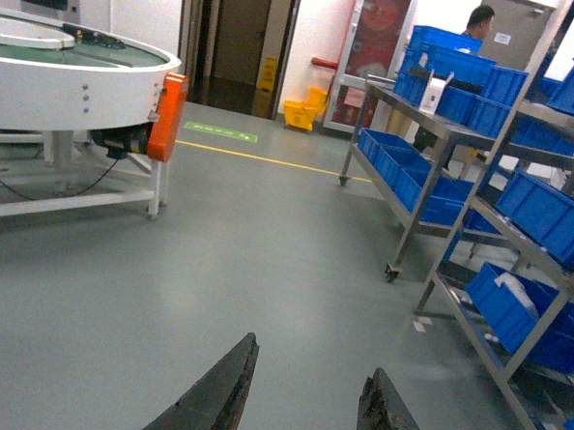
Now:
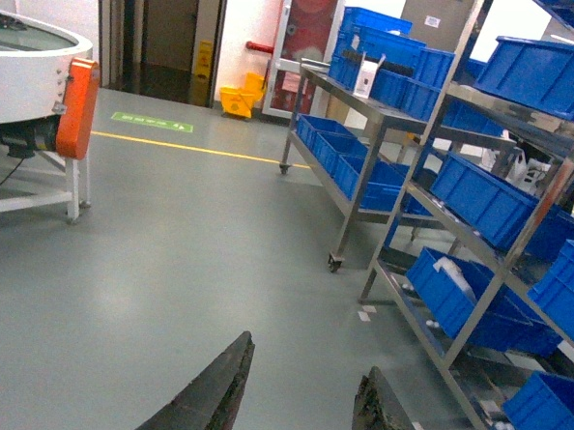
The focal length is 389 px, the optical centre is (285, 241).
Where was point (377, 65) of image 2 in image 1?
[445, 82]
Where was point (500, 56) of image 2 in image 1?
out of view
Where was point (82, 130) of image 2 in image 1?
[170, 136]
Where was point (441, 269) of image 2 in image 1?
[502, 284]
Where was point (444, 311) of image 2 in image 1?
[504, 326]
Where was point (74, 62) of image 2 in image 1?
[168, 76]
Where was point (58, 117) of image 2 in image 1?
[151, 124]
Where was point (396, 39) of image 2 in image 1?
[466, 57]
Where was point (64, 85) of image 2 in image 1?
[158, 96]
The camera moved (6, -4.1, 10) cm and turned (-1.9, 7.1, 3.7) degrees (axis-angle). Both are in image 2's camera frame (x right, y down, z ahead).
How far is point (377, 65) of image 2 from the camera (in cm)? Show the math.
Match in image 1: (445, 82)
Lens distortion: small
Without the rotation = (445, 82) rotated by (1.9, -7.1, -3.7) degrees = (382, 65)
Parallax in x = 382 − 377 = 5 px, too small to triangulate
Depth by eye ≈ 220.2 cm
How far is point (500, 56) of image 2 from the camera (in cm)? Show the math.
Match in image 1: out of view, so can't triangulate
Depth by eye ≈ 129.9 cm
